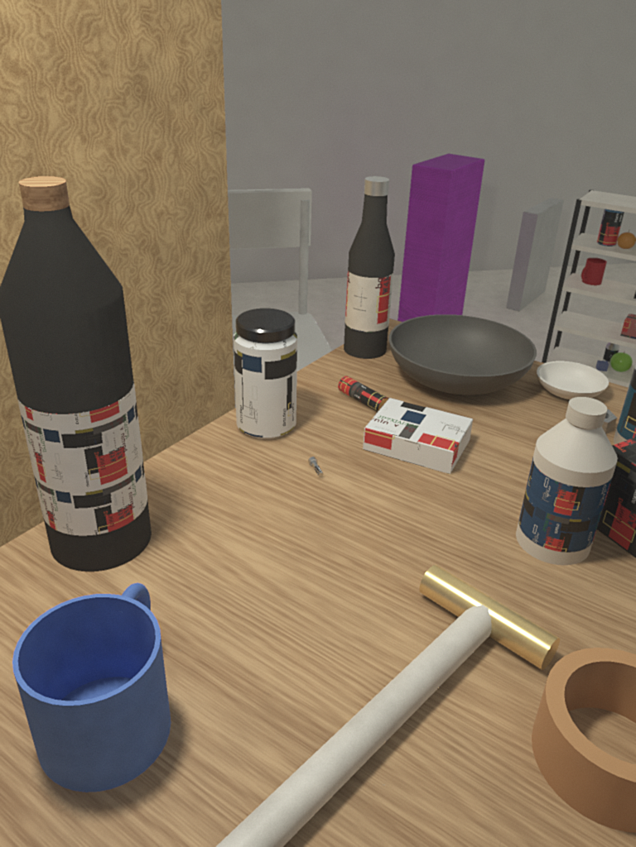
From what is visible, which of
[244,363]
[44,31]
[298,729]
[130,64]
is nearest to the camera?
[298,729]

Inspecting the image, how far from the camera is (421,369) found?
0.843 m

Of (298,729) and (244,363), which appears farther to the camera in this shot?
(244,363)

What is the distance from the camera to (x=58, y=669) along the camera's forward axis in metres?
0.477

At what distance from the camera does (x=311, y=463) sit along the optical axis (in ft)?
2.430

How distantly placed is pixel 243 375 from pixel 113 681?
34.5 cm

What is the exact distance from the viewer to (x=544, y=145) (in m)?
3.818

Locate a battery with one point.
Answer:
[362, 393]

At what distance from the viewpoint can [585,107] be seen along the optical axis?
12.333 feet

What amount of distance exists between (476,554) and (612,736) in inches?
7.46

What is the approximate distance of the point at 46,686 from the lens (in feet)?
1.542

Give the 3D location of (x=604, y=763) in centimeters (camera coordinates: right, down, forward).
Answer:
(16.6, 19.7, 41.2)

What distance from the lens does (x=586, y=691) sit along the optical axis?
491 millimetres

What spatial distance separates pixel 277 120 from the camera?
3.446 m

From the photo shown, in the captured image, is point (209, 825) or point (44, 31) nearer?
point (209, 825)

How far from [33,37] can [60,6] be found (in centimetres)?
5.5

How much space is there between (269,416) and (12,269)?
1.098 ft

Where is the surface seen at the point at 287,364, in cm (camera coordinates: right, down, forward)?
(-3.2, -6.2, 74.5)

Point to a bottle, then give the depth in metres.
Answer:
(74, 385), 0.512 metres
